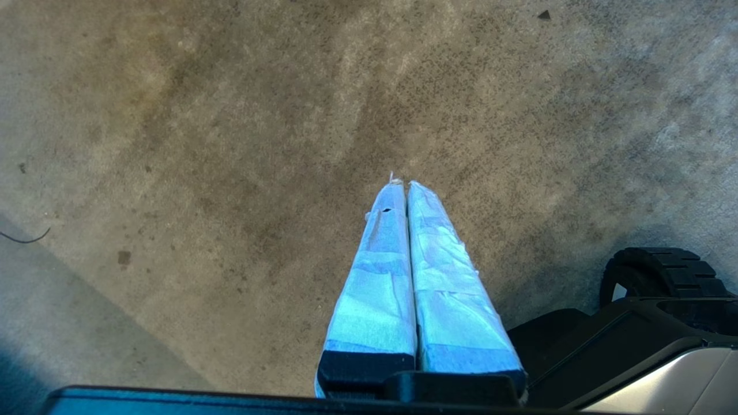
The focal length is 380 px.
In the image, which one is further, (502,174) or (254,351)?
(254,351)

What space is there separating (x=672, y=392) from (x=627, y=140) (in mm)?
312

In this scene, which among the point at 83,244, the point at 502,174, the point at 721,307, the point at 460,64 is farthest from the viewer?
the point at 83,244

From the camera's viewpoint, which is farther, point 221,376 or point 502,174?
point 221,376

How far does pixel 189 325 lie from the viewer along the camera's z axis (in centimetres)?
54.2

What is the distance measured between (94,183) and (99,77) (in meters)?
0.137

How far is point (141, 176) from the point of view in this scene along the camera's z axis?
0.491m

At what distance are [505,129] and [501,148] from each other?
0.024 m

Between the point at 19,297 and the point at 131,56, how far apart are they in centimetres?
39.4

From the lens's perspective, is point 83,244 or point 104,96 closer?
point 104,96

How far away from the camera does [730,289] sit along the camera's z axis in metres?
0.505

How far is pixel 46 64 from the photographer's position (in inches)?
18.12

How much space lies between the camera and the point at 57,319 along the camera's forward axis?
54.7 centimetres

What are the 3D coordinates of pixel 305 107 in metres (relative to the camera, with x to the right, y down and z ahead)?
(-0.079, -0.132, 0.464)

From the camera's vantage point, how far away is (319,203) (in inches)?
19.37

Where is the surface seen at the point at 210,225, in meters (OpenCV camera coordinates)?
(-0.215, 0.016, 0.504)

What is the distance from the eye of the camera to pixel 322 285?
0.519m

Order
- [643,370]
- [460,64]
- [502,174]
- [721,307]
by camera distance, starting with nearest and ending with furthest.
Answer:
[643,370], [721,307], [460,64], [502,174]

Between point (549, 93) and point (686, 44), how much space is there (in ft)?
0.533

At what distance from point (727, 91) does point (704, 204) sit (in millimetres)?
140

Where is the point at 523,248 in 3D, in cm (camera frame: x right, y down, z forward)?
(20.8, 4.7, 50.0)

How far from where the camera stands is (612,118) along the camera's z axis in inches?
17.97

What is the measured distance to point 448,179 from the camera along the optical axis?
0.480 meters
